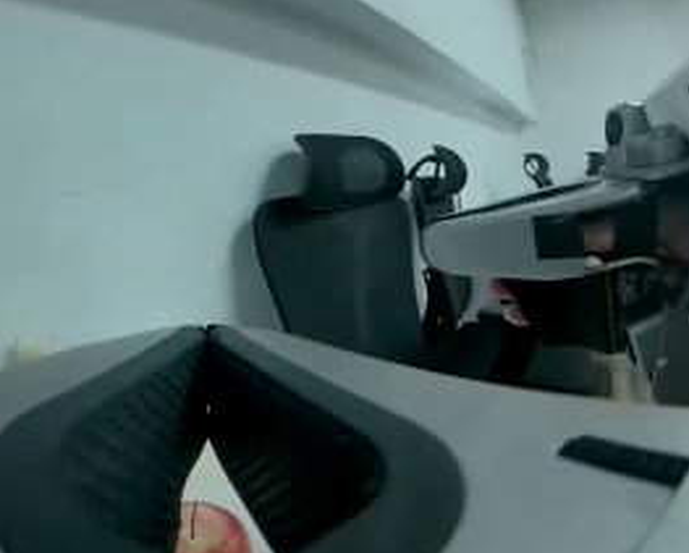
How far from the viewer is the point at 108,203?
1.794 feet

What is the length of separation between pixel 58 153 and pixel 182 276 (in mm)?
324

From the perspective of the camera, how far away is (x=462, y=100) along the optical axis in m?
2.211

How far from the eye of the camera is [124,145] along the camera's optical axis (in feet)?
1.797

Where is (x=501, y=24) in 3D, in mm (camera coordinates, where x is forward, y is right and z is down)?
(2629, 1293, -1727)

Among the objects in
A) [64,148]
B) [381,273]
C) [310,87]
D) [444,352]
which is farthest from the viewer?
[444,352]

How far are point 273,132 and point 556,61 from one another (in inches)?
172.35

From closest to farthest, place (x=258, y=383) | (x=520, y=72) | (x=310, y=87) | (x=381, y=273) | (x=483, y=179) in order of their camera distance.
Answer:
1. (x=258, y=383)
2. (x=310, y=87)
3. (x=381, y=273)
4. (x=483, y=179)
5. (x=520, y=72)

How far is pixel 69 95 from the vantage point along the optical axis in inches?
17.57

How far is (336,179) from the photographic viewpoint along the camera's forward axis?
0.906 m

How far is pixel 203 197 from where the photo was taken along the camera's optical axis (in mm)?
715

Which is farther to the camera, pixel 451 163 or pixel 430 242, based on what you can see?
pixel 451 163

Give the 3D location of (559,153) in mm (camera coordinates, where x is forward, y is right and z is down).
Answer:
(4232, 2382, -1161)

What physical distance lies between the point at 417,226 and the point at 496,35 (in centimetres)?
197.0

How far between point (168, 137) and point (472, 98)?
7.444 ft

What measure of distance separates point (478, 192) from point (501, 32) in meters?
1.218

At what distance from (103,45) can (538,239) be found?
0.643 m

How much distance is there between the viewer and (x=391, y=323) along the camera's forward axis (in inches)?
43.27

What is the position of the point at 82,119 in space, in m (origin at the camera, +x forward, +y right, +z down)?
(0.474, -0.389, -0.221)

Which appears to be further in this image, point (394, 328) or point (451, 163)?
point (451, 163)

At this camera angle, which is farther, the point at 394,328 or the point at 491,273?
the point at 394,328

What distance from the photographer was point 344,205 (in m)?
0.960

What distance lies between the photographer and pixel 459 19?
1.604 meters
